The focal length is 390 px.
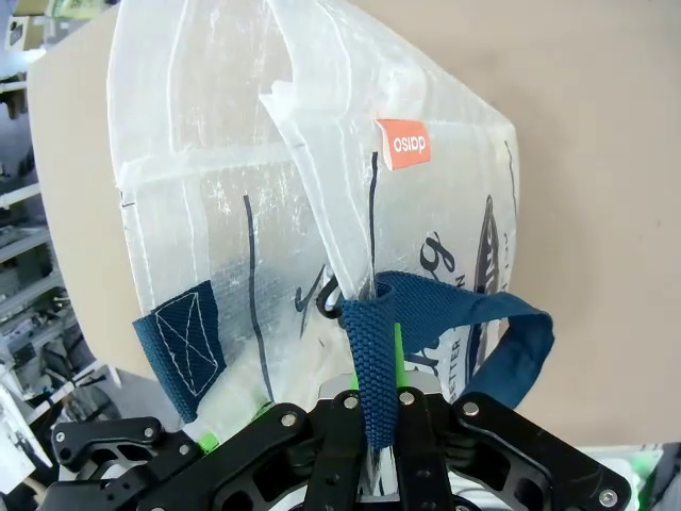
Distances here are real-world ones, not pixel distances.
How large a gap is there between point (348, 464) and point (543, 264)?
0.324 meters

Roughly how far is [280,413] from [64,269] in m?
0.700

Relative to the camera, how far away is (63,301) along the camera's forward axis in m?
1.985

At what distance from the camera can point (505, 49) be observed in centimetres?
28.0

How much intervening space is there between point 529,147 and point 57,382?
304.8 centimetres

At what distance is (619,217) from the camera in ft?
0.976

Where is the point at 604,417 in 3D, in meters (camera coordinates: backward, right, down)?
(-0.374, 0.326, 0.192)

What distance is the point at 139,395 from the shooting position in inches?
98.27

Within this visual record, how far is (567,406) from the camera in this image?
38.5 cm

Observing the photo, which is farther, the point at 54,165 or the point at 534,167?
the point at 54,165

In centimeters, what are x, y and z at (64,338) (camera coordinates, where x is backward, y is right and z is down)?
(-218.3, -193.8, 52.3)

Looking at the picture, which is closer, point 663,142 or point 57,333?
point 663,142

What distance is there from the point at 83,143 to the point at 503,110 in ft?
1.814

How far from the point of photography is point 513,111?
0.981 feet

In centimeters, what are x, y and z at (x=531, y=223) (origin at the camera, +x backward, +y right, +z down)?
(-33.0, 17.7, -3.7)

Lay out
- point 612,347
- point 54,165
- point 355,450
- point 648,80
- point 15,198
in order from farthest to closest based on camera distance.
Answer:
point 15,198 → point 54,165 → point 612,347 → point 648,80 → point 355,450

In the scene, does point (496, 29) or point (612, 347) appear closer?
point (496, 29)

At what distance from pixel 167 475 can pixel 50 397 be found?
2544 millimetres

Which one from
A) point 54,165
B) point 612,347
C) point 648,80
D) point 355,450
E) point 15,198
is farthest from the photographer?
point 15,198

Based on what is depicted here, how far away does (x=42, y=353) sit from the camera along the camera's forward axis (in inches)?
79.47

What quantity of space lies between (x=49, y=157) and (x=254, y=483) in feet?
2.205

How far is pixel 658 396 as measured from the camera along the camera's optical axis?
0.339m

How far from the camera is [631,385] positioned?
348mm
